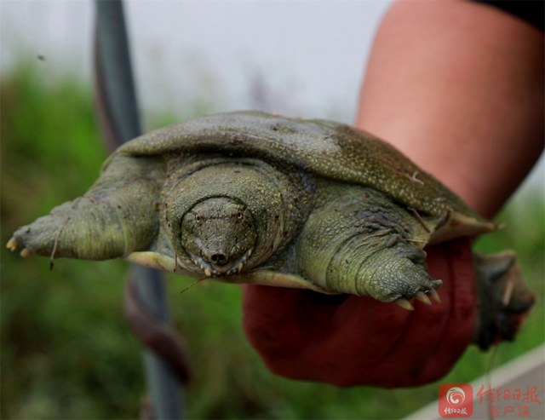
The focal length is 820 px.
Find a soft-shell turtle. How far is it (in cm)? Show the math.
Position in the image: (272, 210)
Endpoints: (20, 227), (514, 257)
Apparent size = √((514 − 20)² + (257 − 227)²) = 495 px
Real size ≈ 22.0 cm
Depth = focal length × real size ÷ apparent size = 820 × 22.0 ÷ 495 = 36.4 cm
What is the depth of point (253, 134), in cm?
36.1
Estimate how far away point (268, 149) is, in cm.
36.0
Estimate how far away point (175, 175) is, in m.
0.379
